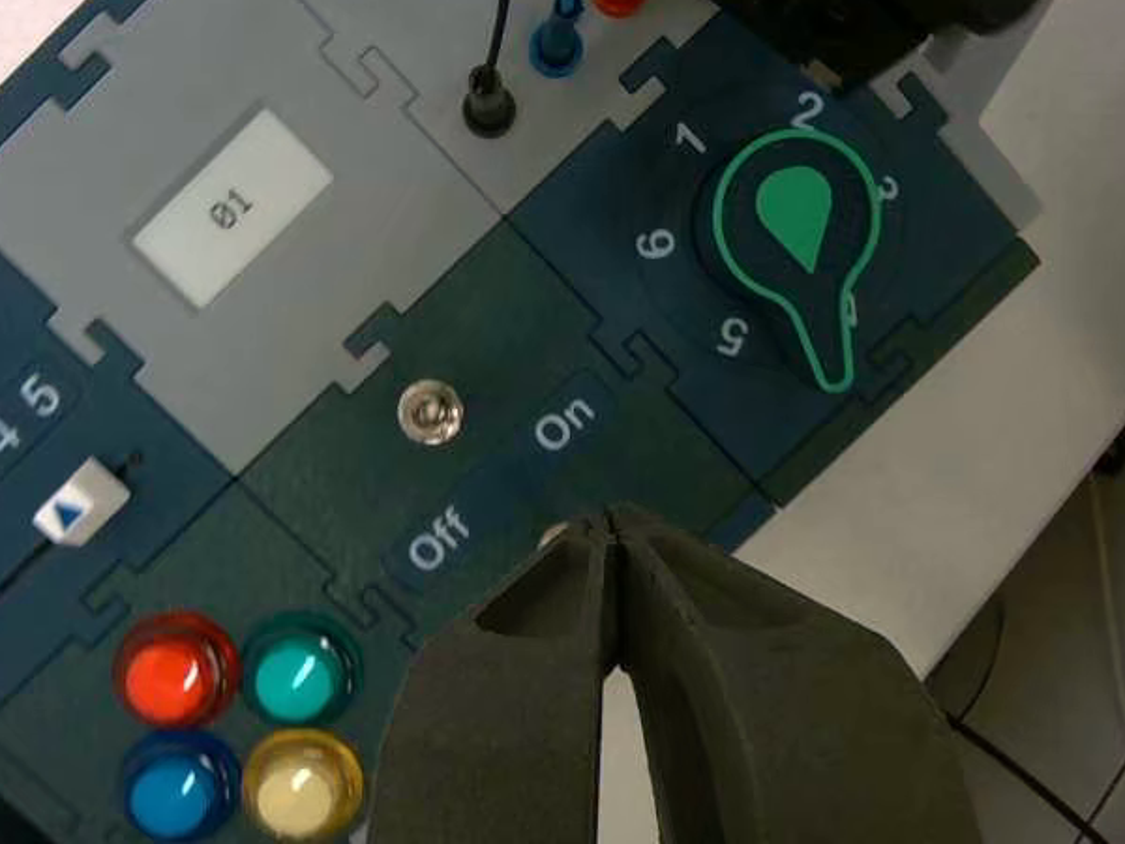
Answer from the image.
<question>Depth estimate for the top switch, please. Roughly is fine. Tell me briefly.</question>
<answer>217 mm or so.</answer>
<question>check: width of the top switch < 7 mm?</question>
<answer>no</answer>
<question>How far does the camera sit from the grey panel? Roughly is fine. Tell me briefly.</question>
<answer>It's roughly 205 mm from the lens.</answer>
